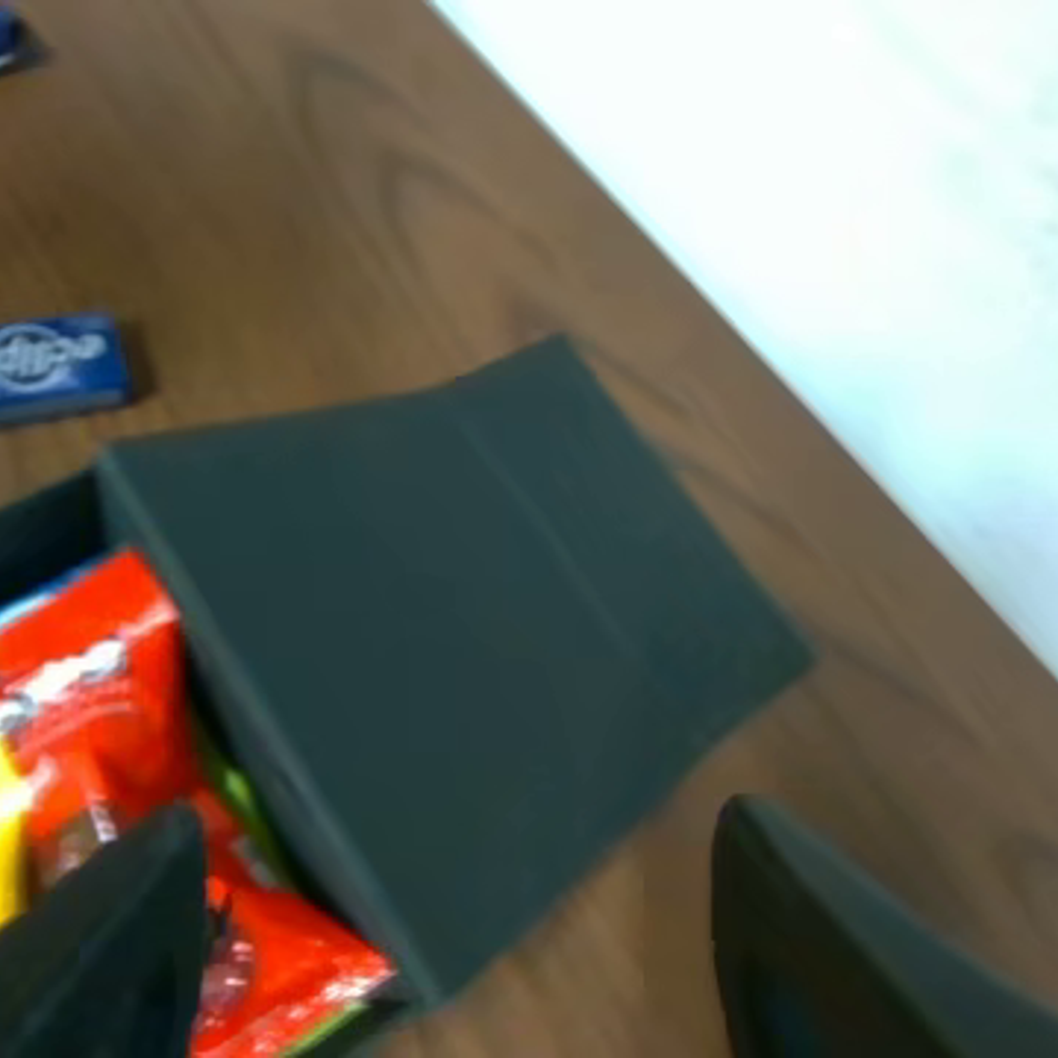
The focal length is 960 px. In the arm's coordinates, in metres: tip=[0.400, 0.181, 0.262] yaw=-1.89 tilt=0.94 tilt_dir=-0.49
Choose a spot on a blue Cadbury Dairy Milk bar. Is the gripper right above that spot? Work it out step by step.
Blue Cadbury Dairy Milk bar: at (33, 368)
Spot straight below the gripper: (280, 977)
Error right in the picture ~ -0.115 m
Error up in the picture ~ 0.218 m
Picture right, in the arm's axes = (cos(yaw), sin(yaw)) = (cos(-1.89), sin(-1.89)) = (-0.314, -0.949)
Picture up, in the arm's axes = (-sin(yaw), cos(yaw)) = (0.949, -0.314)
Move = error right * picture right + error up * picture up = -0.115 * (-0.314, -0.949) + 0.218 * (0.949, -0.314) = (0.243, 0.041) m
New position = tip + move = (0.400, 0.181) + (0.243, 0.041) = (0.643, 0.222) m
Length of the move = sqrt(0.243**2 + 0.041**2) = 0.246 m
Lined up (within 0.02 m)? 0.246 >= 0.02, so no
